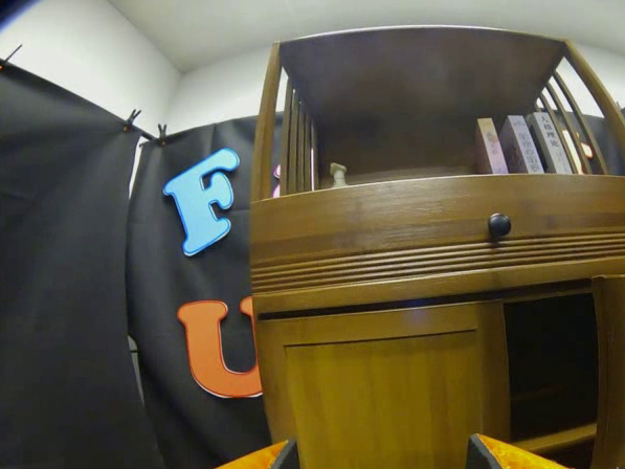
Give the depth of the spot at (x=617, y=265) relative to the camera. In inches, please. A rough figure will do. 10 inches, roughly.
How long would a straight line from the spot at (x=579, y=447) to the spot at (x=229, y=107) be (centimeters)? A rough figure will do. It's about 175 centimeters.
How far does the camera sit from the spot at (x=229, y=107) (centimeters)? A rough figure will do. Its depth is about 149 centimeters.
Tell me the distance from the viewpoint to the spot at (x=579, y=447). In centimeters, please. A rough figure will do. I'd estimate 21 centimeters.
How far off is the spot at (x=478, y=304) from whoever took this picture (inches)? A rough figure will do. It's roughly 11 inches from the lens.
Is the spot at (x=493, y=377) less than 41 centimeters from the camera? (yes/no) Yes
